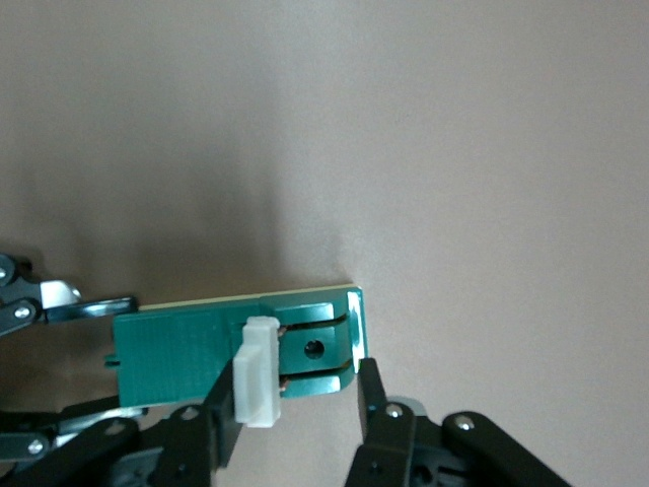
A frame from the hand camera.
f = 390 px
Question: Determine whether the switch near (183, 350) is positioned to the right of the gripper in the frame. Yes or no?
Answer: no

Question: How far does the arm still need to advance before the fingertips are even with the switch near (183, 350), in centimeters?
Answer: 2 cm

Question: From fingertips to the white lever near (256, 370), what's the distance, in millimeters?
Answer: 27 mm

